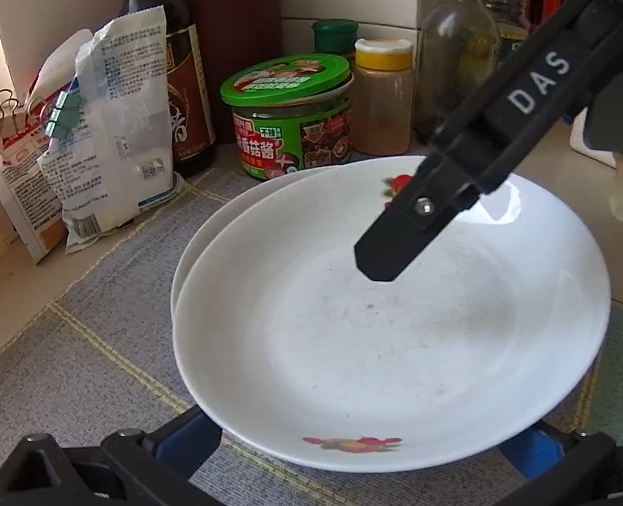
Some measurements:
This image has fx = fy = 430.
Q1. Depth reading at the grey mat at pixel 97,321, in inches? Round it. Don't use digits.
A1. Ten inches

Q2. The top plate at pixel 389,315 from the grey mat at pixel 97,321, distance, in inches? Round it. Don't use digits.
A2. Seven inches

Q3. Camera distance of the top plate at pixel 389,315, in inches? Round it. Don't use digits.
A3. Seven inches

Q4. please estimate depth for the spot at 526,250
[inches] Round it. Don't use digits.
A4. Seven inches

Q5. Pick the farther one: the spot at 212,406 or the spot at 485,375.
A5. The spot at 485,375

